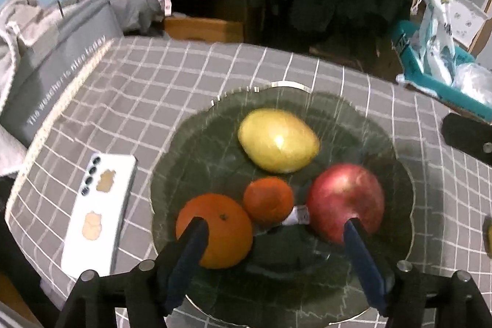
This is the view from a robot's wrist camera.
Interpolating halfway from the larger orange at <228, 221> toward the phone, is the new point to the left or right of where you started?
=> Left
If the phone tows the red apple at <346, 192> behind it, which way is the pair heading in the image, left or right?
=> Left
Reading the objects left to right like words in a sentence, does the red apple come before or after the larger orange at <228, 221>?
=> After
